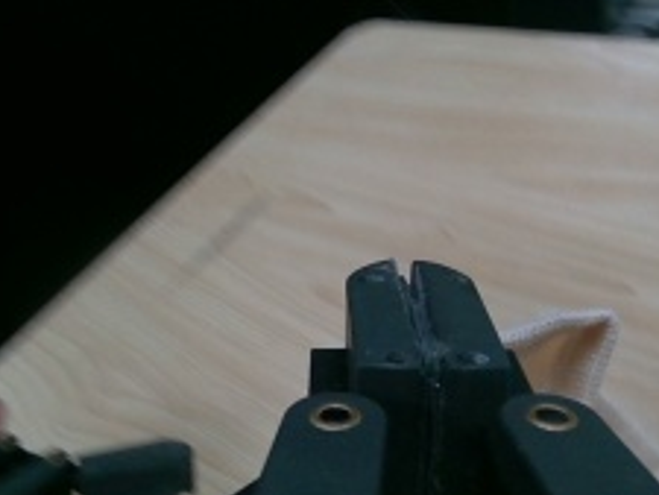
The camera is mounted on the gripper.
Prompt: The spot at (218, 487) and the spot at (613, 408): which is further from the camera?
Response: The spot at (218, 487).

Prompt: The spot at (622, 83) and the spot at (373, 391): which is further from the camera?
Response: The spot at (622, 83).

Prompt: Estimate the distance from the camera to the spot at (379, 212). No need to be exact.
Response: 367 millimetres.

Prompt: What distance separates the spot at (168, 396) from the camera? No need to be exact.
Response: 323 millimetres.

